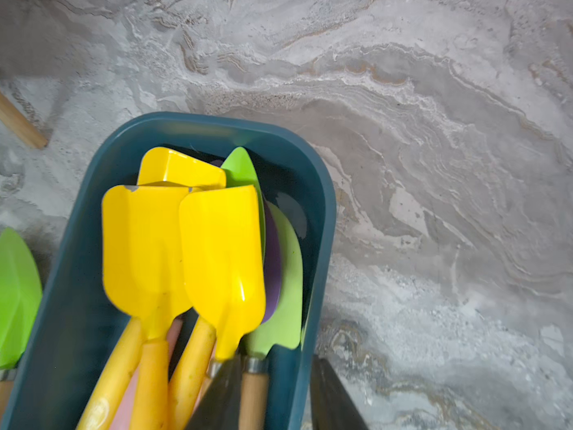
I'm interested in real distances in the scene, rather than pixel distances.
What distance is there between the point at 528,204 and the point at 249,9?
281mm

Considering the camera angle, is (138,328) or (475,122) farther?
(475,122)

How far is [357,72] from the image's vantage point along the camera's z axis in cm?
23.4

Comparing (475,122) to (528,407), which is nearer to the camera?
(528,407)

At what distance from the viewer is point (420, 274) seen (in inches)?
7.66

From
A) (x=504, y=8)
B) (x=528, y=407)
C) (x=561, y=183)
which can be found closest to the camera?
(x=528, y=407)

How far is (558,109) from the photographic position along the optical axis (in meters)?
0.203

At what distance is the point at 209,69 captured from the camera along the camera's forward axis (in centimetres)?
25.9

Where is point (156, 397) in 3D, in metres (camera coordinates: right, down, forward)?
(-0.080, 0.105, 0.164)

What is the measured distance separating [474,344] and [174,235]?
0.695 feet

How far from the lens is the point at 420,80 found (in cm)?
22.4

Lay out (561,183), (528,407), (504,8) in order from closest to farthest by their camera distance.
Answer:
(528,407) < (561,183) < (504,8)

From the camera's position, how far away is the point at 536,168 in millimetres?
197

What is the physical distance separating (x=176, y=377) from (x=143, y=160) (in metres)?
0.141

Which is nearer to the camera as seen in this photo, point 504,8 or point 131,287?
point 131,287

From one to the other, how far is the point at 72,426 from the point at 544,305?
1.061ft

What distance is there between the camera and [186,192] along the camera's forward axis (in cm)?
19.4

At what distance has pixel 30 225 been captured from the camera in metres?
0.257

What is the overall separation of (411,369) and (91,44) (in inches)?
16.38

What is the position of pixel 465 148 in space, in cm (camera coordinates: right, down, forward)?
(13.3, -4.6, 20.7)

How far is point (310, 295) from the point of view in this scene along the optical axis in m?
0.145

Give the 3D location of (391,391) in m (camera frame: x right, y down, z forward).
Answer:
(0.069, 0.109, 0.182)

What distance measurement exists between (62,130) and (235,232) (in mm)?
242
